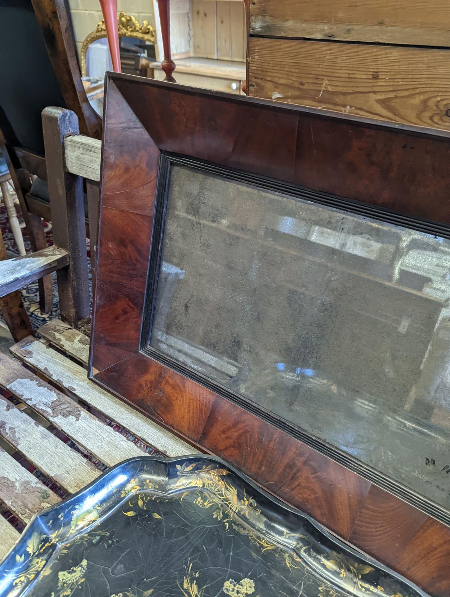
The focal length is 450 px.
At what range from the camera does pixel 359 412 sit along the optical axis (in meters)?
0.62

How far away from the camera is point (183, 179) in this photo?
0.74m

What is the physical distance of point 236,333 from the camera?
72cm

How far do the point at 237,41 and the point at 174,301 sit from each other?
83.1 inches

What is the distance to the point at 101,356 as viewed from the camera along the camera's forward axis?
0.88m

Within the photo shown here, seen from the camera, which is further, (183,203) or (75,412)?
(75,412)

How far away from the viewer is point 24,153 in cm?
151

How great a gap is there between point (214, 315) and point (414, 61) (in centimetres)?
47

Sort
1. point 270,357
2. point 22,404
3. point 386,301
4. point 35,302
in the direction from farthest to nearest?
point 35,302, point 22,404, point 270,357, point 386,301

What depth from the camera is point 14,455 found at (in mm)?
1338

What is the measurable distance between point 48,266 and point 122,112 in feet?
1.41

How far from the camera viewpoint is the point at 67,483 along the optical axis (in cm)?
77

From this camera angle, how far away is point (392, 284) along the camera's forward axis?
0.57 meters

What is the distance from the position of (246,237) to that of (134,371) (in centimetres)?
34

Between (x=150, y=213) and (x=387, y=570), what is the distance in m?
0.63

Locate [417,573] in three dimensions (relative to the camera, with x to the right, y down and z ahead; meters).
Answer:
(0.25, 0.36, 0.59)

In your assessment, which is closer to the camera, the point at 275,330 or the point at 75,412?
the point at 275,330

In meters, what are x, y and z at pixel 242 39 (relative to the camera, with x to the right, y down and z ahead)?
(0.09, -1.35, 2.36)

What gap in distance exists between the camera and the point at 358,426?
62cm

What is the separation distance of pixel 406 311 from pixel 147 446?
23.1 inches

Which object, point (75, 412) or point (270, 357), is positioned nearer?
point (270, 357)

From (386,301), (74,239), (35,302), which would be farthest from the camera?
(35,302)

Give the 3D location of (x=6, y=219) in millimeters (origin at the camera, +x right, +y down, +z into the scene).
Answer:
(-1249, -452, 2590)
